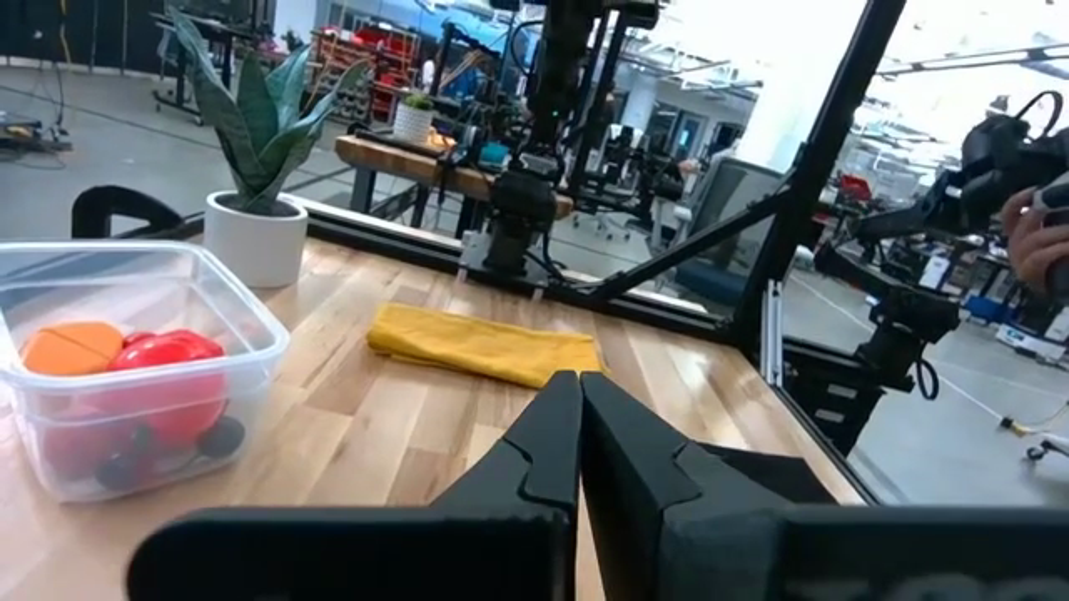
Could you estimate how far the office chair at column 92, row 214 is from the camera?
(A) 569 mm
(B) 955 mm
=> A
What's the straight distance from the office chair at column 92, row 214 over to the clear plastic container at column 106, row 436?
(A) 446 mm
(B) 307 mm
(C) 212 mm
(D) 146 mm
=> A
